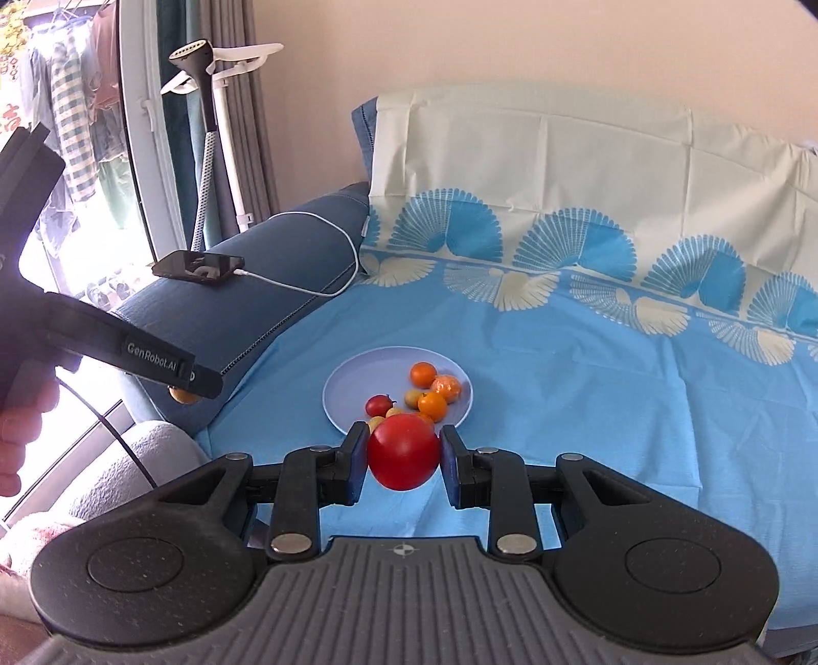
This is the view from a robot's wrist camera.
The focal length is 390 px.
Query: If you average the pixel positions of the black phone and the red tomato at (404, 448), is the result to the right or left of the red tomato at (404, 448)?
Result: left
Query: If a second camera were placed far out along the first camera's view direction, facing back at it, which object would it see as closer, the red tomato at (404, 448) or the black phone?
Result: the black phone
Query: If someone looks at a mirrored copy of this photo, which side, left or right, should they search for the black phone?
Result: right
